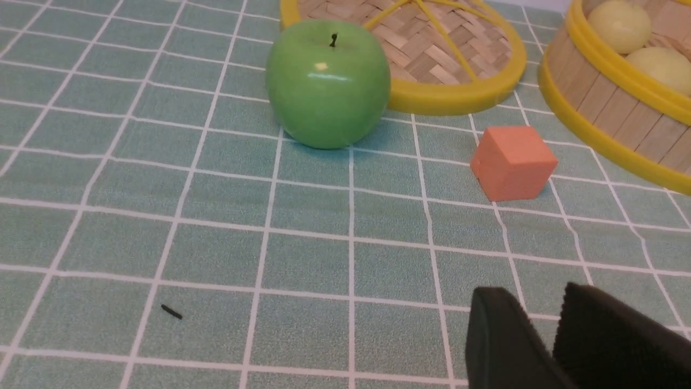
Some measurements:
Tell me the width of the orange block located at 514,161 in the real world. Roughly is fine.
2 inches
Find the distance between the orange block located at 514,161 and the camera. Roughly is fine.
12 inches
